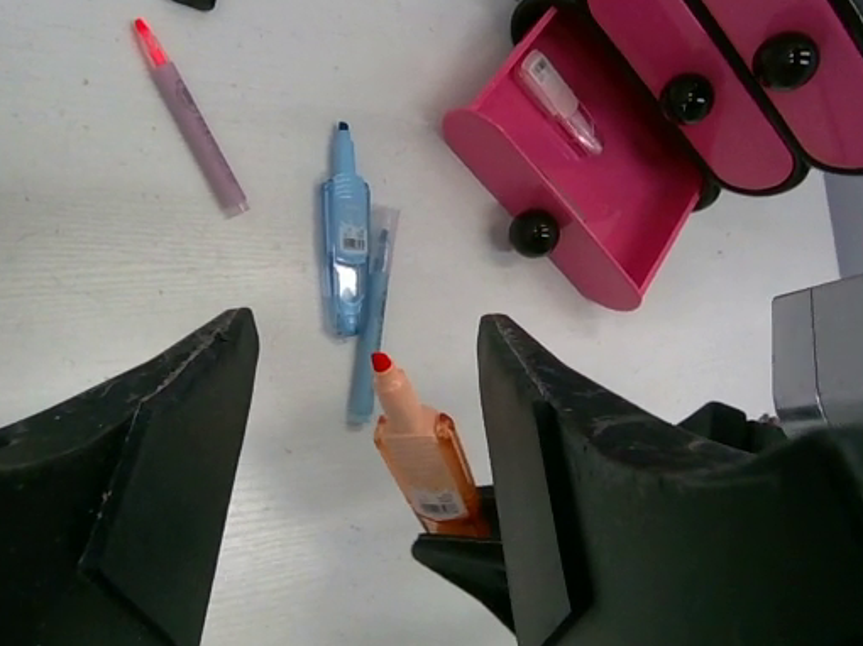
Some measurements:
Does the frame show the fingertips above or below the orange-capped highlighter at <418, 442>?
above
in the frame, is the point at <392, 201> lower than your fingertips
no
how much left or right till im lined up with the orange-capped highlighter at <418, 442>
1.5 centimetres to the right
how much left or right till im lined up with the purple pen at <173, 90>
10.0 centimetres to the left
